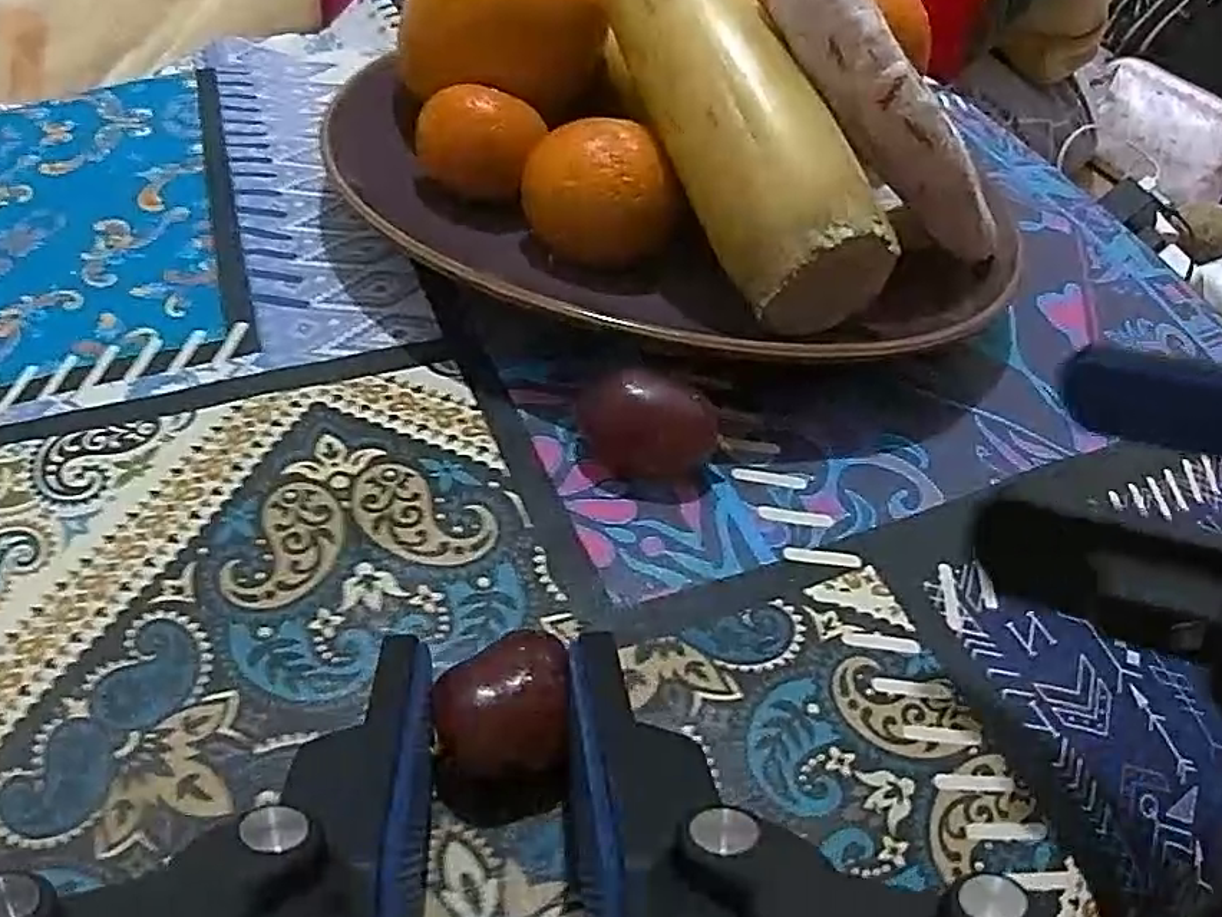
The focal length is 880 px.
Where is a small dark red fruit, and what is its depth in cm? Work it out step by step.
Position in the image: (504, 708)
Opposite edges: (500, 637), (500, 779)
Size in pixels = 779 − 637 = 142 px
True size ≈ 2.0 cm
Distance = focal length × true size ÷ size in pixels = 880 × 2.0 ÷ 142 = 12.4 cm
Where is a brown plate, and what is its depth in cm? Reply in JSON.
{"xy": [680, 300], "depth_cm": 19.4}
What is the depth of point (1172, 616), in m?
0.088
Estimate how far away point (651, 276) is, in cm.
20.2
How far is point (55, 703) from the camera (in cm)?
12.2
